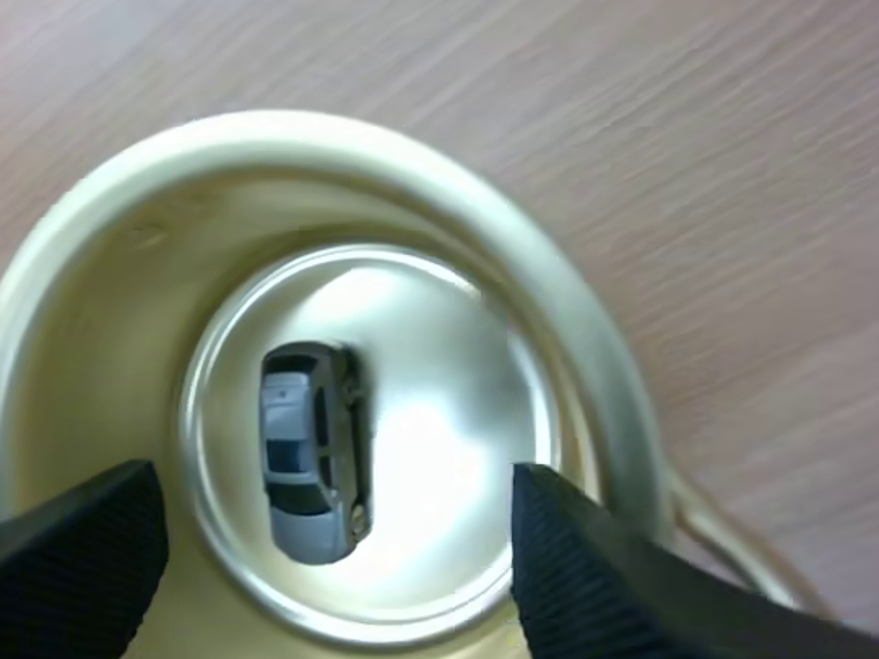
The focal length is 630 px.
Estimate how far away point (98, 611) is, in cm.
9.3
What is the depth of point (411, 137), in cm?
18.8
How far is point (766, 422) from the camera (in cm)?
16.3
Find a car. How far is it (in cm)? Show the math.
Position in the image: (311, 452)
Edges: (307, 342), (317, 563)
Span in pixels = sqrt((317 - 307)^2 + (563 - 342)^2) = 221 px
Real span: about 6.4 cm
Depth = focal length * real span / span in pixels = 630 * 6.4 / 221 = 18.2 cm
